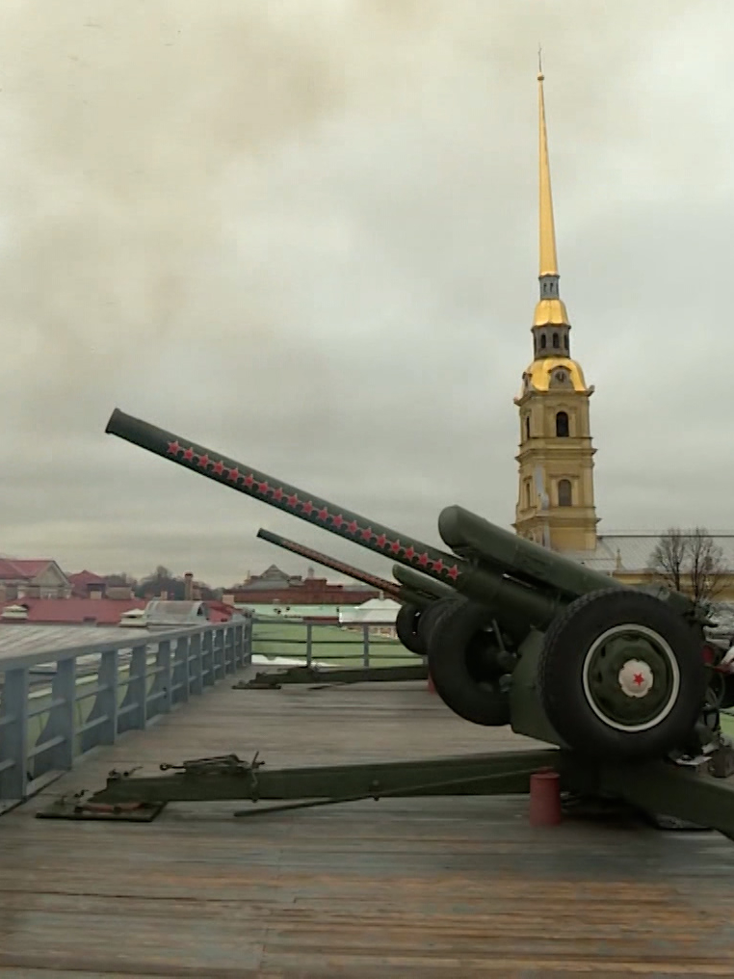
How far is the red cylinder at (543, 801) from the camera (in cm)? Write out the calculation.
Opposite edges: (545, 770), (546, 826)
Physical span ~ 31.0 cm
Span in the image = sqrt((546 - 545)**2 + (826 - 770)**2) = 56 px
Focal length ~ 1040 px
Distance = focal length * physical span / span in the image = 1040 * 31.0 / 56 = 575.7 cm
